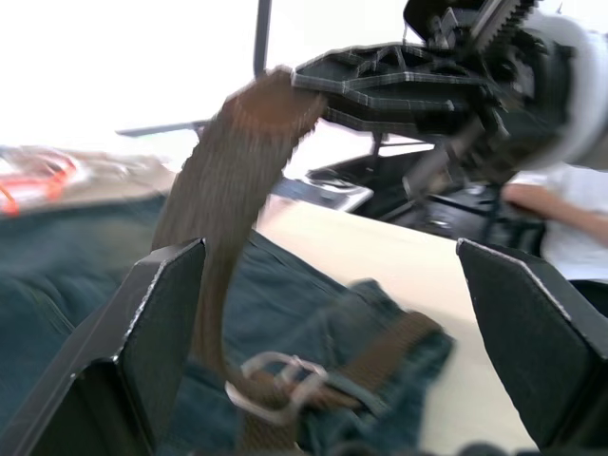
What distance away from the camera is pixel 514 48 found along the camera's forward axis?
14.6cm

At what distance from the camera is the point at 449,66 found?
13.6cm

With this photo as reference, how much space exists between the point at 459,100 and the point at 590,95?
63 millimetres

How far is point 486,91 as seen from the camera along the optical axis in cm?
13.5

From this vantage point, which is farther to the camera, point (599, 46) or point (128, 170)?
point (128, 170)

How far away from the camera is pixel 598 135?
0.525ft

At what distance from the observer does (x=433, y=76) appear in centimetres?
13.0

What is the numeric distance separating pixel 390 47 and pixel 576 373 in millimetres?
114

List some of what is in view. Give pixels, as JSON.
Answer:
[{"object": "buckle", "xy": [280, 381]}]

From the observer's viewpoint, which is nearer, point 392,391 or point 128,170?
point 392,391

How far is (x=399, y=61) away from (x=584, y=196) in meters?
1.010

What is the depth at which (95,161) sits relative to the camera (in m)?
0.625

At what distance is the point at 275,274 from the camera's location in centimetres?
42.3

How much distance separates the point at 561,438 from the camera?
2.53 inches

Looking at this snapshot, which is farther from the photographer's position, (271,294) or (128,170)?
(128,170)

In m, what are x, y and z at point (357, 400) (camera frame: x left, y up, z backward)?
(-0.037, -0.116, -0.255)

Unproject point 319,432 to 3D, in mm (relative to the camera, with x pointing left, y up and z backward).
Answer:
(-11, -127, -234)
